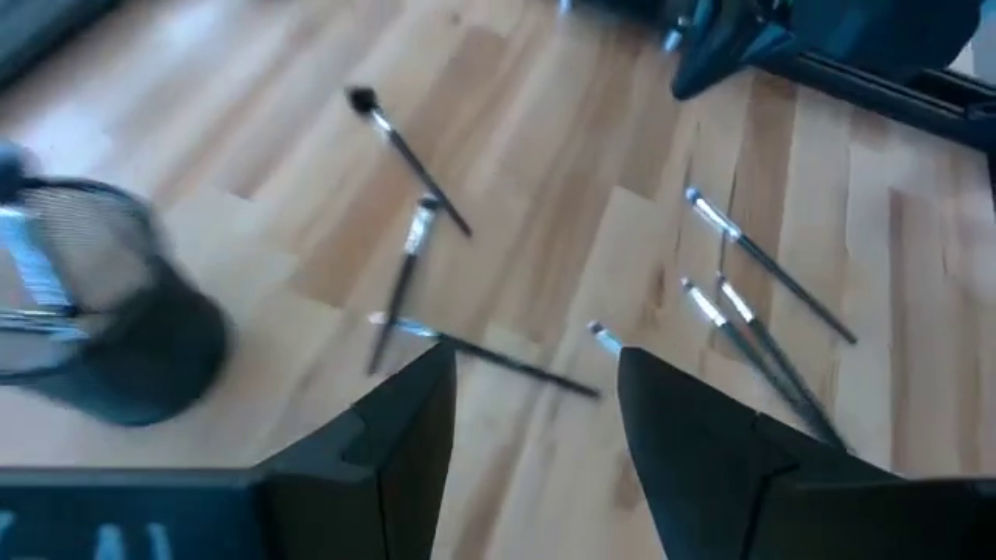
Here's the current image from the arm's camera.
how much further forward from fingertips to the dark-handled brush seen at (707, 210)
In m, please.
0.28 m or so.
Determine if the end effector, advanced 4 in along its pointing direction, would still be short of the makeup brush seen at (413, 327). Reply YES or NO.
YES
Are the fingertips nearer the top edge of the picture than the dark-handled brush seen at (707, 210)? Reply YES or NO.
NO.
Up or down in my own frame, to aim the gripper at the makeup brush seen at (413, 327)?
You'd move down.
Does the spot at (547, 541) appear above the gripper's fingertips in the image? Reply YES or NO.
NO.
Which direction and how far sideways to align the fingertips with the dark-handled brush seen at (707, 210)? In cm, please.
Something like 14 cm to the right.
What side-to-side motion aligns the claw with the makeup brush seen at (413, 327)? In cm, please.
6 cm to the left or so.
